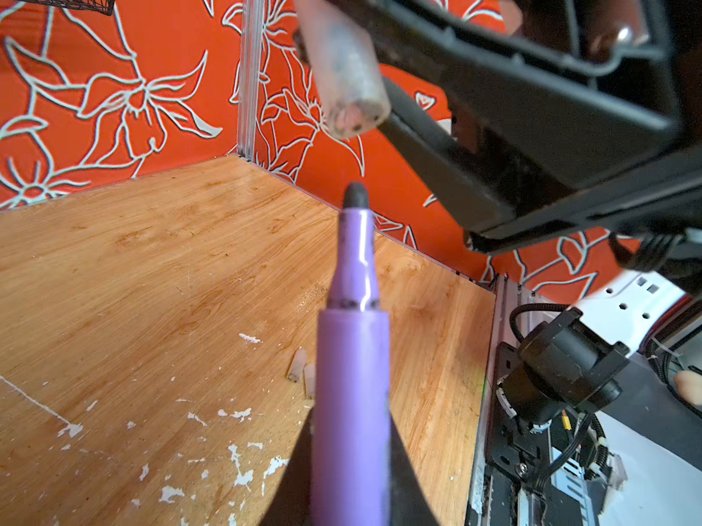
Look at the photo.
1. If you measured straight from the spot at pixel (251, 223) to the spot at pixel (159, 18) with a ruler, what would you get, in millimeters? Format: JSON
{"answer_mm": 382}
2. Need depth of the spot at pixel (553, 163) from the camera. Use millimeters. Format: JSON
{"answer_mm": 70}
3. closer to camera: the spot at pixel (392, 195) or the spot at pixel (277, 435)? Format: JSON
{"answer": "spot at pixel (277, 435)"}
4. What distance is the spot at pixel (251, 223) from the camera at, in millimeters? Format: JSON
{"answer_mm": 562}
